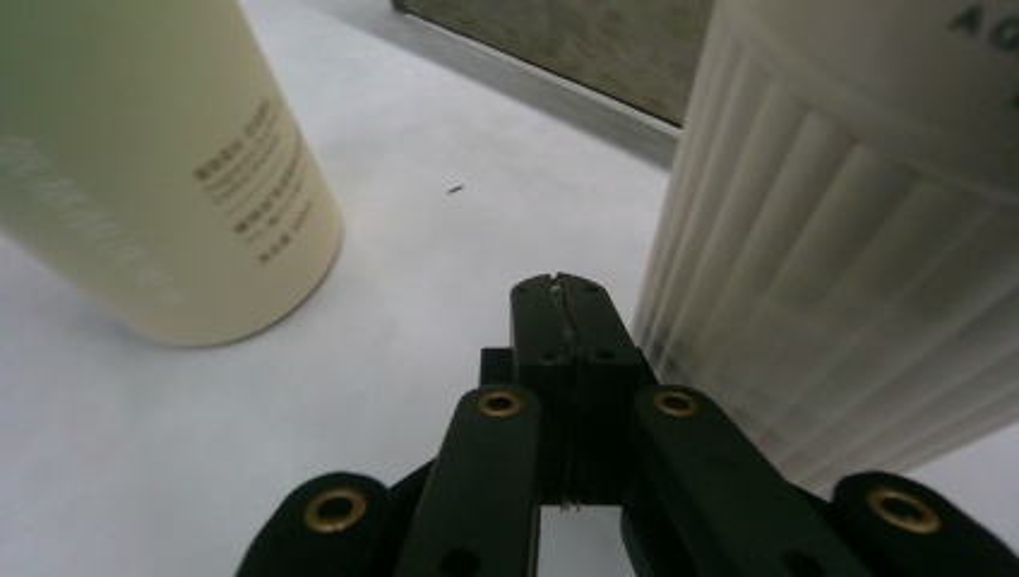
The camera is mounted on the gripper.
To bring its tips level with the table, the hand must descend 4 centimetres.
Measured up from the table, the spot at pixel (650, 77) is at 2 centimetres.
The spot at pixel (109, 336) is 0 centimetres above the table.
